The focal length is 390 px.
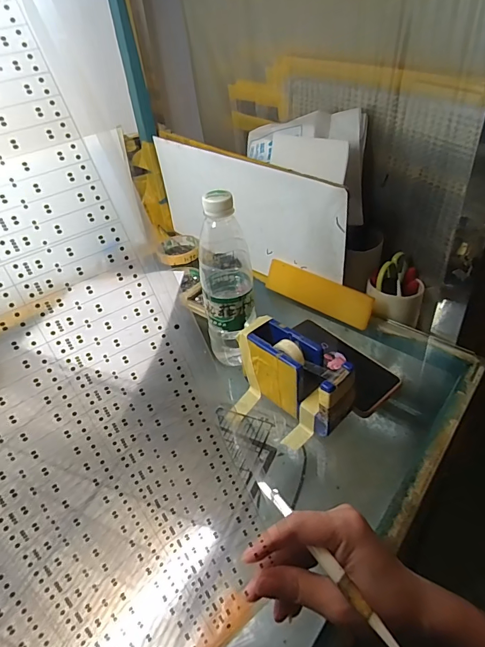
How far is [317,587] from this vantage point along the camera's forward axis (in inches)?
11.31

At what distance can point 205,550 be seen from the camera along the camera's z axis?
278 millimetres

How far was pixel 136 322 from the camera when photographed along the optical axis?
232 mm

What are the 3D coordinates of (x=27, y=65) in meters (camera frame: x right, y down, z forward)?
(-0.106, -0.128, 0.190)

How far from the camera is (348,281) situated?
0.638m

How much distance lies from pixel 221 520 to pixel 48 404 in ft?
0.453

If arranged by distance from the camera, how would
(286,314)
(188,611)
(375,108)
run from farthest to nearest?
(286,314), (375,108), (188,611)

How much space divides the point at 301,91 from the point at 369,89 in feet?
0.454

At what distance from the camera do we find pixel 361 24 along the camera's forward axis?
499mm

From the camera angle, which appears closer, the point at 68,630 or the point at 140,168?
the point at 68,630

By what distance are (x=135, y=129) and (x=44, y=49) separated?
0.605m

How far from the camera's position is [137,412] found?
9.59 inches

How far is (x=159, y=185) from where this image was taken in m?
0.796

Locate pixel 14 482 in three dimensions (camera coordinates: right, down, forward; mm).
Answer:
(-115, 80, 219)

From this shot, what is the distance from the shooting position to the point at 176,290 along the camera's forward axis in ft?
2.126

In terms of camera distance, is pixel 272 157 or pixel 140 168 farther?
pixel 140 168

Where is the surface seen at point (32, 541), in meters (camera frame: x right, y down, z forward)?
(-0.108, 0.112, 0.225)

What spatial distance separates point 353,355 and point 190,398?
32.3 centimetres

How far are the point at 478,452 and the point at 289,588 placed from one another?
117.6 cm

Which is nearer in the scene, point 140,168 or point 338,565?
point 338,565

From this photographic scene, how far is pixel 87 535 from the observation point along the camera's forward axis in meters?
0.239

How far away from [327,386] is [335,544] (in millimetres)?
137

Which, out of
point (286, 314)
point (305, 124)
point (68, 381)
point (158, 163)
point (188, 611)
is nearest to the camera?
point (68, 381)
